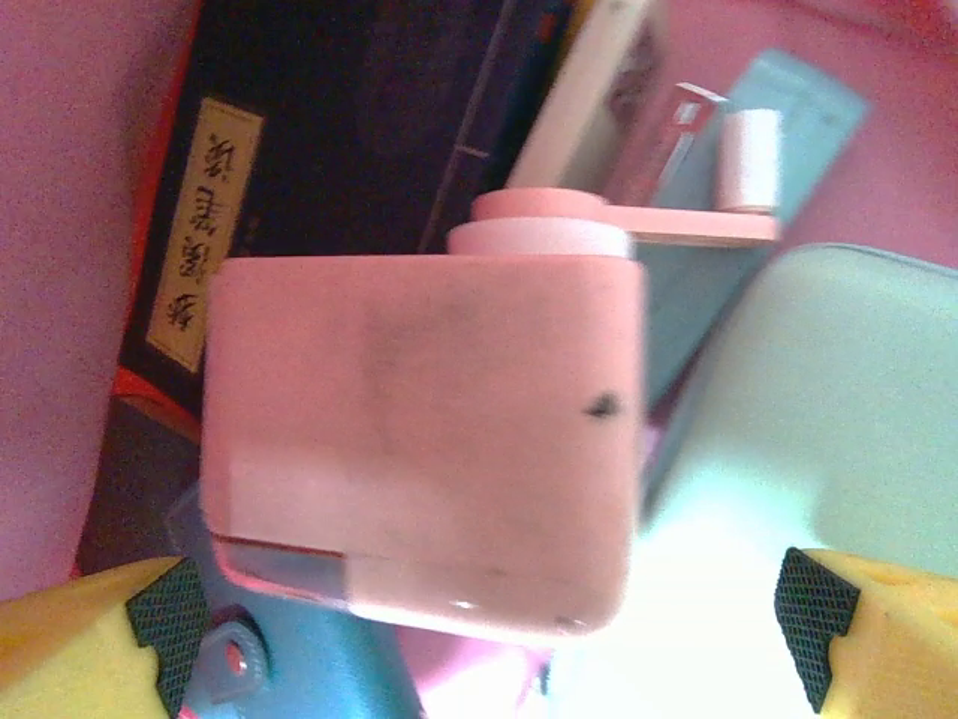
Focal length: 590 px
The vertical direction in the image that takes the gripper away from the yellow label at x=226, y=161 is down.
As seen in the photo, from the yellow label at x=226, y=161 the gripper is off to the right.
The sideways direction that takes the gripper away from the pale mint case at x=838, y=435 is left.
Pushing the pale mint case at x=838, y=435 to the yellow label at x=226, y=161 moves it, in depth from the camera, farther
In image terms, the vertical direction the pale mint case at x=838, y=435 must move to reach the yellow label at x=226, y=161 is up.
